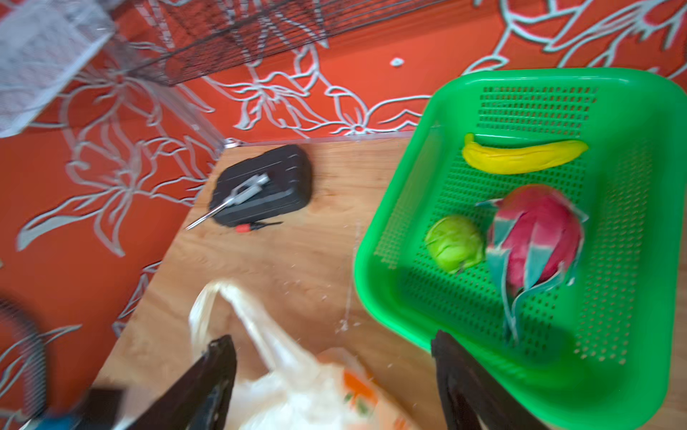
If the photo were a map with north at the top, would the pink dragon fruit at <535, 238> be north of the yellow banana?
Options: yes | no
no
If the image were displayed upside down on a monitor, which of the green fruit at <454, 240> or the yellow banana would a viewer see further up the screen?
Options: the yellow banana | the green fruit
the green fruit
